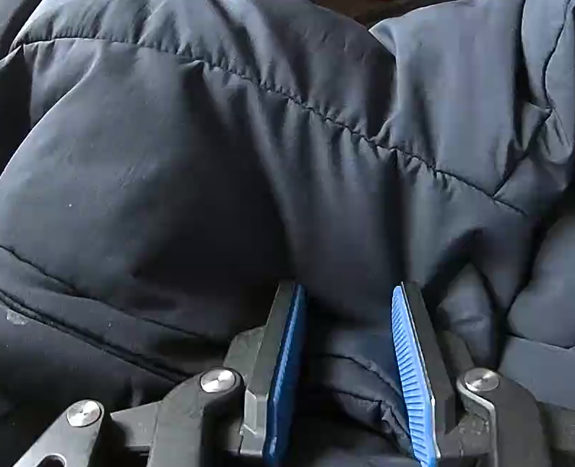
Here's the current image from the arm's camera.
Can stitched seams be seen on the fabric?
Yes, there are lines of stitching across it.
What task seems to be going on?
A gripper seems to be handling a dark padded garment, perhaps to pick it up or fold it.
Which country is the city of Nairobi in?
Kenya
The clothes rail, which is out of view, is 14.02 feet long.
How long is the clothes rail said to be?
The clothes rail is said to be 14.02 feet long.
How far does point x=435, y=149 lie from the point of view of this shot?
About 12.3 cm.
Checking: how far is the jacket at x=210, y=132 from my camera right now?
About 12.2 cm.
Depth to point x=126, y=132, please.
About 12.1 cm.
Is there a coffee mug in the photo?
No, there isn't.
